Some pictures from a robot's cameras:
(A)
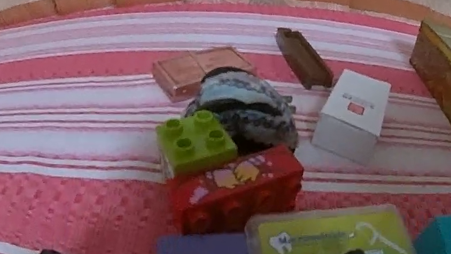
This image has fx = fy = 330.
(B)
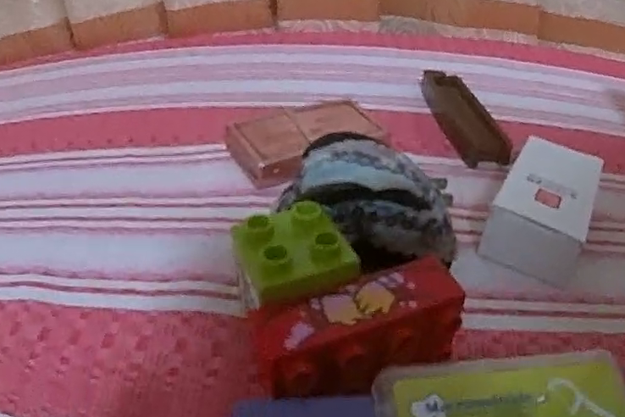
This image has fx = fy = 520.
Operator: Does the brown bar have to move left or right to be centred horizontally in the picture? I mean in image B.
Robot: left
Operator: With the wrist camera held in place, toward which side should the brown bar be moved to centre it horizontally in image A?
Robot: left
